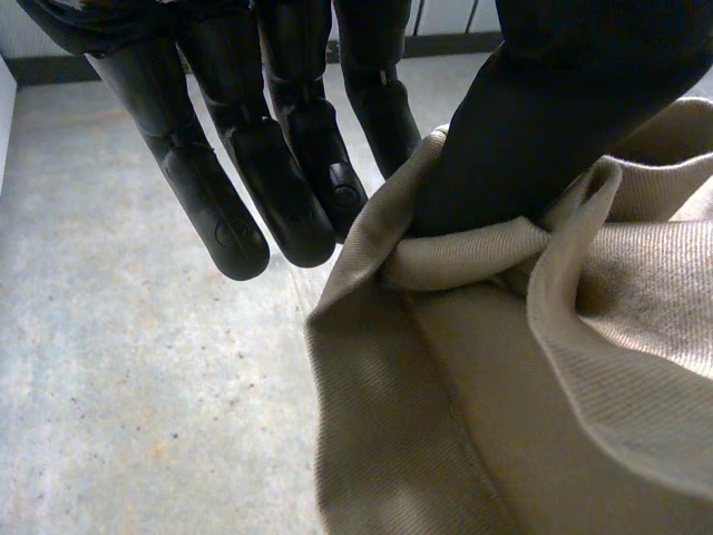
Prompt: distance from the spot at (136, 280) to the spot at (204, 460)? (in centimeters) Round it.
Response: About 39 cm

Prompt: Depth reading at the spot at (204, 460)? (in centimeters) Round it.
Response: About 70 cm

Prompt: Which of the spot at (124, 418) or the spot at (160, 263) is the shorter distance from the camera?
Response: The spot at (124, 418)

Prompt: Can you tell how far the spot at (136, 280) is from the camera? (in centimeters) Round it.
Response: About 88 cm

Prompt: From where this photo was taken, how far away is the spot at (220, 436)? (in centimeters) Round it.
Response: About 72 cm

